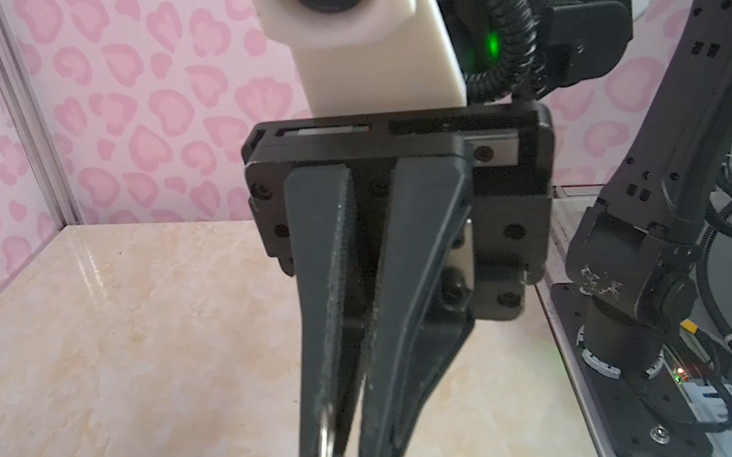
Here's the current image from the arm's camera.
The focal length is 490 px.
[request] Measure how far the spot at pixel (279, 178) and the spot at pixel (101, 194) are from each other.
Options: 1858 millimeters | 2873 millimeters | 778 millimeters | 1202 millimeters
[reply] 778 millimeters
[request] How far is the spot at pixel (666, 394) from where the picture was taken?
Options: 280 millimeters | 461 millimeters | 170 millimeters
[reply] 461 millimeters
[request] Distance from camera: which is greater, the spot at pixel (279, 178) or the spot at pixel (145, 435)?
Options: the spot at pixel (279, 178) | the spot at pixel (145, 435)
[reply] the spot at pixel (145, 435)
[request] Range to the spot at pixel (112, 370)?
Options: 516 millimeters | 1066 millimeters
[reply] 516 millimeters
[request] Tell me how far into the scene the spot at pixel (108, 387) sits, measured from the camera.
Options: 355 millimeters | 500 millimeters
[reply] 500 millimeters
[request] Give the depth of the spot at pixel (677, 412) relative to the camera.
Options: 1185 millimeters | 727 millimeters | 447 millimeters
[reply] 447 millimeters
